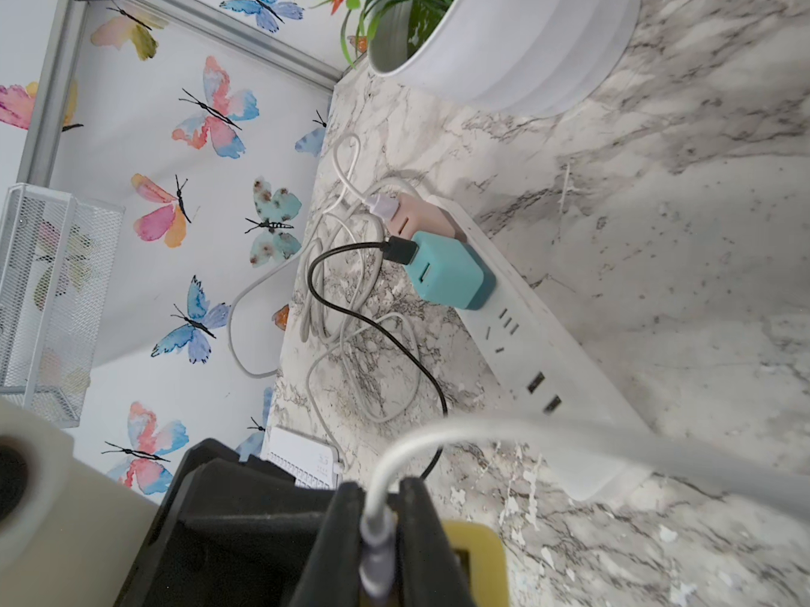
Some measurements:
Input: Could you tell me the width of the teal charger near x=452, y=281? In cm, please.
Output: roughly 5.3 centimeters
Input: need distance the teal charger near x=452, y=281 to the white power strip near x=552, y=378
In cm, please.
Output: Close to 7.0 centimeters.
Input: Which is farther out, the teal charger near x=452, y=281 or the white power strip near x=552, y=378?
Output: That's the teal charger.
